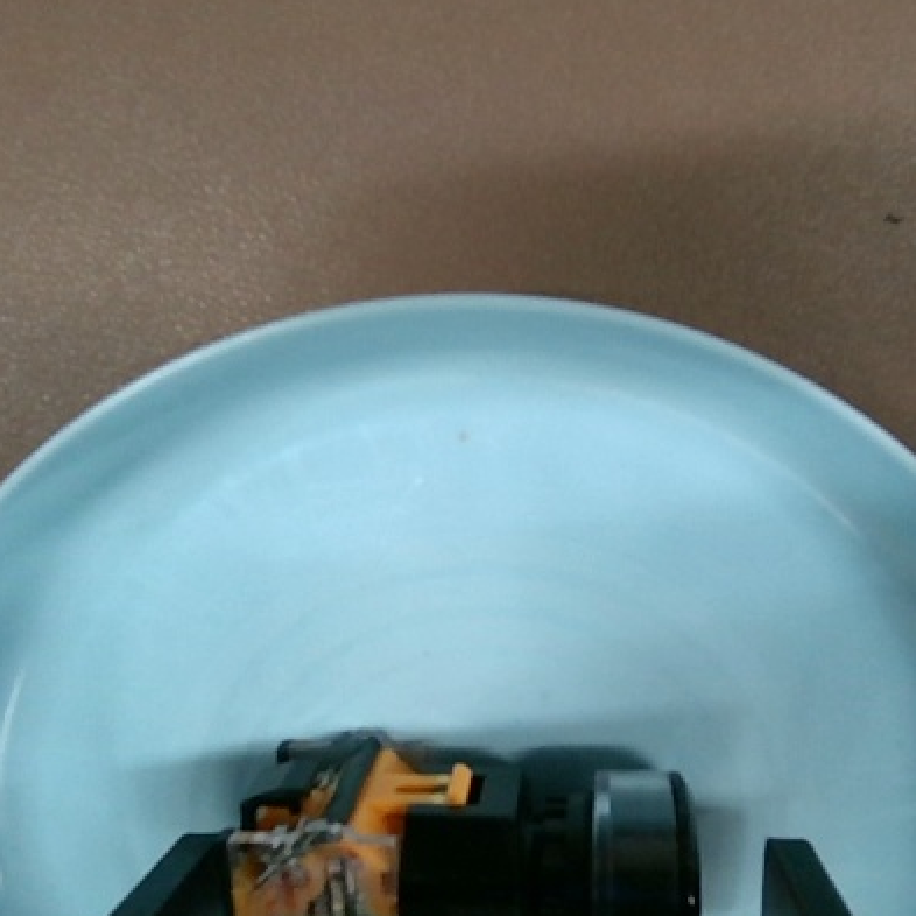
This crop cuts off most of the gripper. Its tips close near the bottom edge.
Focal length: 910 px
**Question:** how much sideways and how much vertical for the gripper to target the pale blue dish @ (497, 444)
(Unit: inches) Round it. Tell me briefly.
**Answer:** Approximately 0 in right and 3 in up.

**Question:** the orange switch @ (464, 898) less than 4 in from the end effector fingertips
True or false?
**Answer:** True

